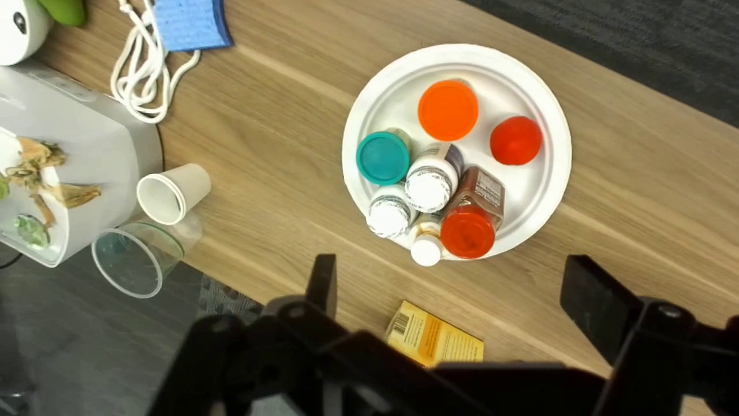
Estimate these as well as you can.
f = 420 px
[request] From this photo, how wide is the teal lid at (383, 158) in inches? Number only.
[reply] 2.0
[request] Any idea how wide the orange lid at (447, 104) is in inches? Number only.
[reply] 2.0
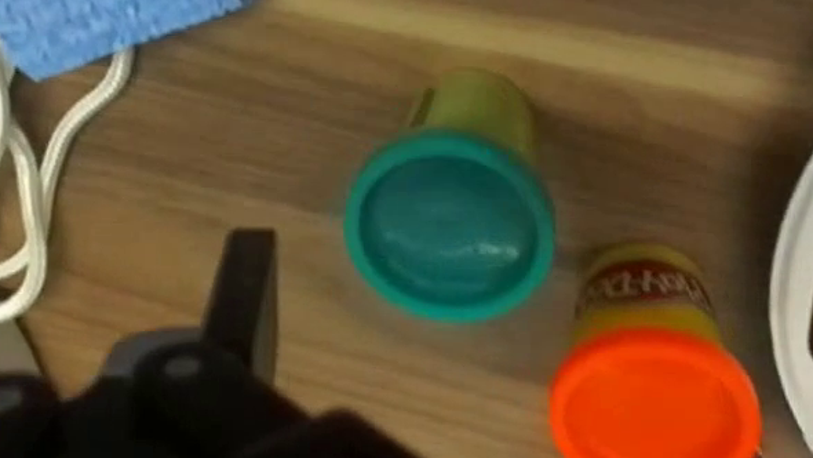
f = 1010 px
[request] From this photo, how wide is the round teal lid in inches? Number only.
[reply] 2.0
